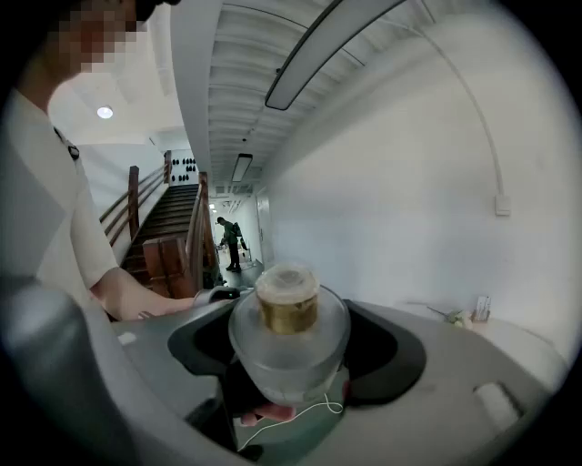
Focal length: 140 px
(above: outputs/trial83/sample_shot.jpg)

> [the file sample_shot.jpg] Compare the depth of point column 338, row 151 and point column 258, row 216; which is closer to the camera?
point column 338, row 151
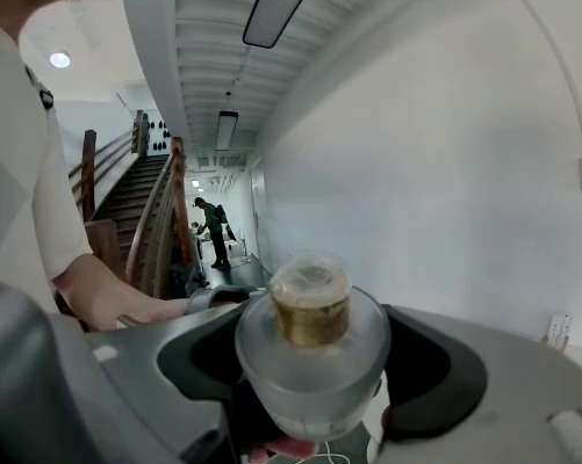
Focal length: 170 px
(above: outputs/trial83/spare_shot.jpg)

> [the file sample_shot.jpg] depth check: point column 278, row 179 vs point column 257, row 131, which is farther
point column 278, row 179
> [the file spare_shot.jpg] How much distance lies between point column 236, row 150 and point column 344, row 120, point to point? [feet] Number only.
9.2
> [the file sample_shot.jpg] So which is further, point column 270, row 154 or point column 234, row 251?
point column 234, row 251
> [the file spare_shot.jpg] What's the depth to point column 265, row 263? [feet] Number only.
11.4
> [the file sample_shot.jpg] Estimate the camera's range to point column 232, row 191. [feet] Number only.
13.2
